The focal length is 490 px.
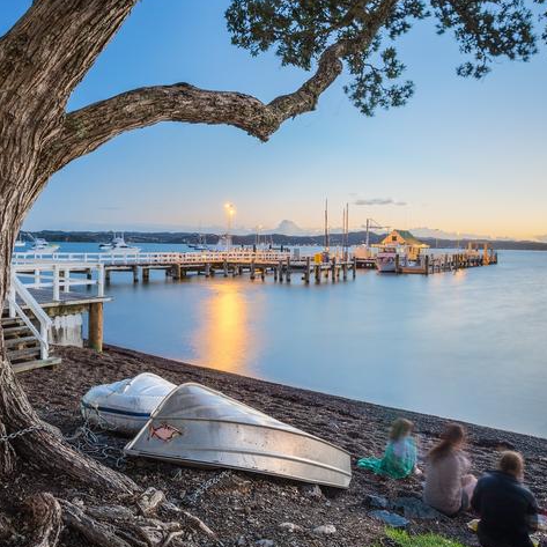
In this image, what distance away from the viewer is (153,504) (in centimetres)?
339

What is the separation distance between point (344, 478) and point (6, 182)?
4.30 meters

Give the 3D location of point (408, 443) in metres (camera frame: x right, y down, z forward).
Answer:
(1.70, 2.13, 6.25)

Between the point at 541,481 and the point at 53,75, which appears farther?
the point at 541,481

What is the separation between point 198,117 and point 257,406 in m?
6.89

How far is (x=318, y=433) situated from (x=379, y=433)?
1282mm

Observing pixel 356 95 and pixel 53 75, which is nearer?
pixel 53 75

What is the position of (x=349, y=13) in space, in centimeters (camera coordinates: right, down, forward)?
(96, -327, 611)

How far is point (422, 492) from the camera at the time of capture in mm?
5569

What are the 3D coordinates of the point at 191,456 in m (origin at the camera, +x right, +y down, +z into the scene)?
(-0.72, 1.60, 4.34)

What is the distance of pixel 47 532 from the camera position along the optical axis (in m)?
2.73

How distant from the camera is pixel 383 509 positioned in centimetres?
498

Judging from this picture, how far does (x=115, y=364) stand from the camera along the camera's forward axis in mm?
11480

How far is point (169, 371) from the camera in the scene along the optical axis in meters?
12.9

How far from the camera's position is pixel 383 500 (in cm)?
518

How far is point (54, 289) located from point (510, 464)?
11.0 m

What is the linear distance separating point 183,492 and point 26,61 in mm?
3254

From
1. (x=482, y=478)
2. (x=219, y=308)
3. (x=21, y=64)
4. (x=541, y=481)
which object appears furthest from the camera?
(x=219, y=308)

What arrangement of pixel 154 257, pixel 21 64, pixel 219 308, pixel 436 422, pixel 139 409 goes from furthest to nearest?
pixel 154 257 → pixel 219 308 → pixel 436 422 → pixel 139 409 → pixel 21 64

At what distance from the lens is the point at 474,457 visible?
788cm

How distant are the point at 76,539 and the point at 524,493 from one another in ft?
11.3

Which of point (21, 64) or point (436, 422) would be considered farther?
point (436, 422)

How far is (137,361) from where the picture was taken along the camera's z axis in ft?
43.4
